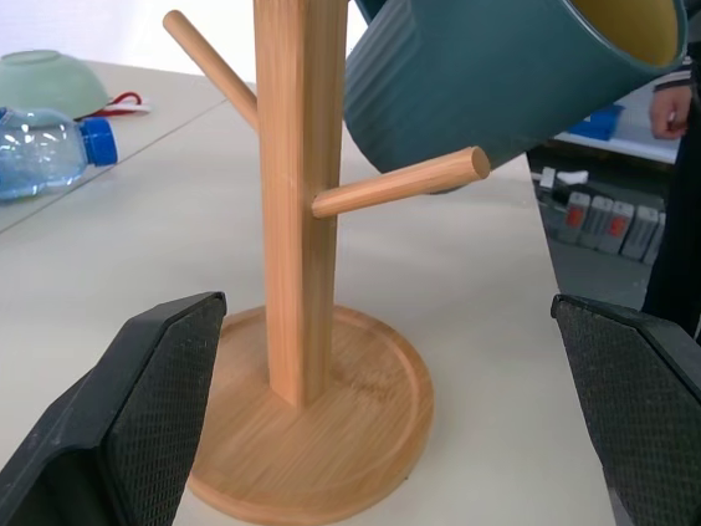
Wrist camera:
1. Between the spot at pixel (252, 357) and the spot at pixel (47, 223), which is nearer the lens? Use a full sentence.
Of the spot at pixel (47, 223) and the spot at pixel (252, 357), the shallower in depth is the spot at pixel (252, 357).
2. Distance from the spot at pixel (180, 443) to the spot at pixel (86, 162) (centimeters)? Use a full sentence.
A straight line from the spot at pixel (86, 162) to the spot at pixel (180, 443) would be 40 centimeters long.
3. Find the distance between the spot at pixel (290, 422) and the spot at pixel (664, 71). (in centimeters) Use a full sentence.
distance from the spot at pixel (290, 422) to the spot at pixel (664, 71) is roughly 19 centimeters
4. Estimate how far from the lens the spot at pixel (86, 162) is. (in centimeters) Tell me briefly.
The depth of the spot at pixel (86, 162) is 41 centimeters.
